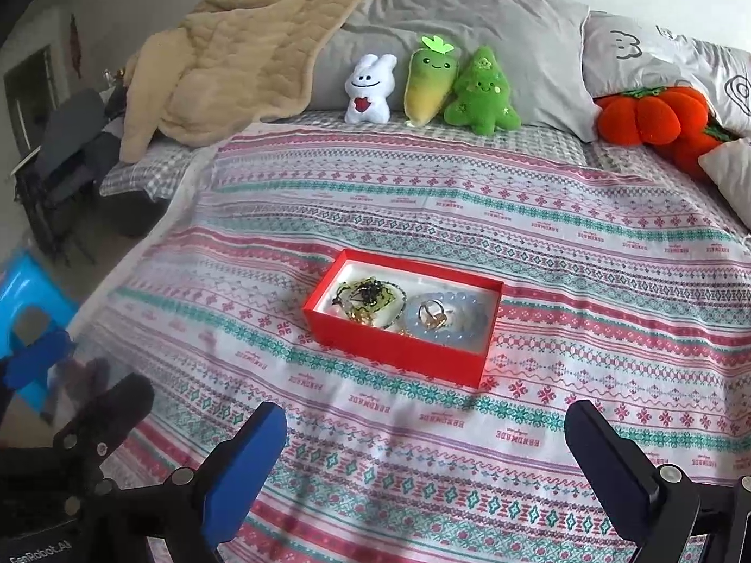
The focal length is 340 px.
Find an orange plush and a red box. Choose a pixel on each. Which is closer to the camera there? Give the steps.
Orange plush: pixel (652, 116), depth ≈ 55.0 cm
Red box: pixel (429, 359), depth ≈ 29.5 cm
Depths: 29.5 < 55.0
Closer to the camera: red box
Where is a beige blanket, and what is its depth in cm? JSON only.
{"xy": [235, 65], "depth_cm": 67.2}
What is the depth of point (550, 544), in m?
0.205
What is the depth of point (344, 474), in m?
0.247
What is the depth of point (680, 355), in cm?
31.4
